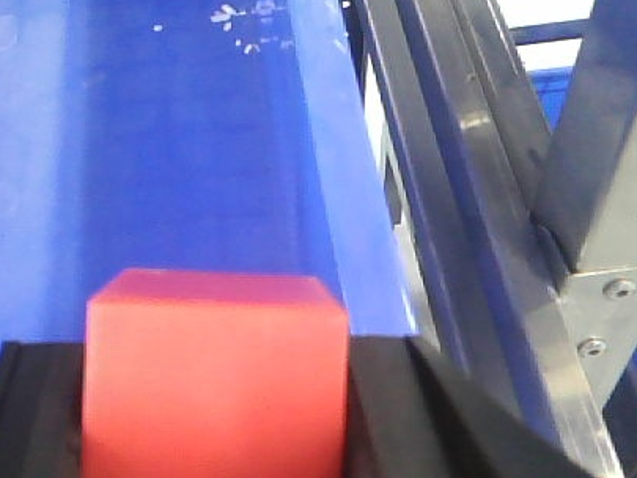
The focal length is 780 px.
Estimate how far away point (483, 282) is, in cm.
39.2
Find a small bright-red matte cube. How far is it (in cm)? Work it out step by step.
Location: (214, 436)
Edge pixels: (82, 413), (344, 426)
Span in the image = √((344 − 82)² + (426 − 413)²) = 262 px
Physical span ≈ 3.3 cm
Depth = focal length × physical span / span in the image = 780 × 3.3 / 262 = 9.8 cm
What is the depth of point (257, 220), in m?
0.42
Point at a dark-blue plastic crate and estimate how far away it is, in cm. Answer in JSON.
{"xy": [21, 112], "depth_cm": 48.1}
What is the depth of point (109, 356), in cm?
9.8
